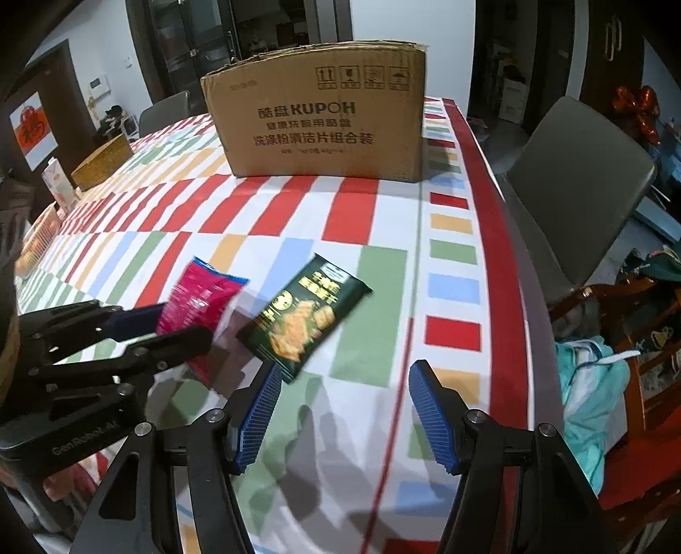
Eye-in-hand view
(1) What depth would a depth sensor at the camera report for the surface at (139, 360) in cm?
Solution: 8.7
(2) What depth would a depth sensor at the camera report for the surface at (342, 359) in cm?
Solution: 16.2
(3) What depth would a depth sensor at the camera report for the surface at (173, 167) in cm?
Solution: 37.5
(4) What depth would a depth sensor at the camera report for the surface at (359, 86) in cm?
Solution: 17.7
(5) What depth would a depth sensor at the camera report for the surface at (502, 124) in cm?
Solution: 220.5
(6) What depth would a depth sensor at the camera report for the surface at (499, 108) in cm?
Solution: 220.3
(7) I'd like to know the distance between the surface at (499, 108) and the surface at (173, 167). Use cm.
Solution: 352.9
